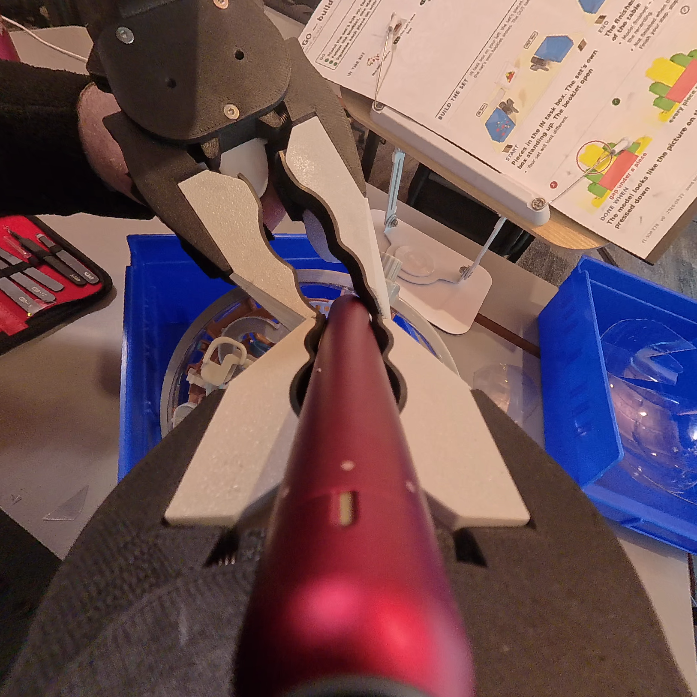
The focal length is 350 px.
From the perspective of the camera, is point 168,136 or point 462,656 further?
point 168,136

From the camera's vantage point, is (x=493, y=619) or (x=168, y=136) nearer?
(x=493, y=619)

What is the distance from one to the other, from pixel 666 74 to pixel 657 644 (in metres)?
0.448

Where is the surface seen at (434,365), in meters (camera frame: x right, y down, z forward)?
(0.026, 0.005, 0.103)

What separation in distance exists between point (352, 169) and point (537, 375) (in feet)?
1.269

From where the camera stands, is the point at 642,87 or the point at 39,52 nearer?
the point at 642,87

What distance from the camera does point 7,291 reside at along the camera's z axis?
33.0cm

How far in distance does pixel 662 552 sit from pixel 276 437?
45.9 centimetres

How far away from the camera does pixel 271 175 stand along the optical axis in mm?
177

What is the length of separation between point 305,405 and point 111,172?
0.686 feet

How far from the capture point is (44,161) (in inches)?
8.04

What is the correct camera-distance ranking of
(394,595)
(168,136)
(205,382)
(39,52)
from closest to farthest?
(394,595) → (168,136) → (205,382) → (39,52)

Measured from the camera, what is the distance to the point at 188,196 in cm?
14.2

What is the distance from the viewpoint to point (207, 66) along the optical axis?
13.9cm

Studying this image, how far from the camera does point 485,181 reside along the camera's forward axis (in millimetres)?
331

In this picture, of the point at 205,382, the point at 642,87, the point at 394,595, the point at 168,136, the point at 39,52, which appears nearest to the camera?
the point at 394,595

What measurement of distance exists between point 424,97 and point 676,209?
249 mm

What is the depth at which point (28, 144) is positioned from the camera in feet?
0.648

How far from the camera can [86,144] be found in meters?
0.196

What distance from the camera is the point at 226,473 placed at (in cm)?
7.0

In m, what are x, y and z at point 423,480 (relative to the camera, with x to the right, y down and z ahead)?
(0.015, 0.027, 0.069)

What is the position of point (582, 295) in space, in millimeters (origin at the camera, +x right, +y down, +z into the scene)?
(272, -60, 401)

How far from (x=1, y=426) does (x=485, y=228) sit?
1.548 m
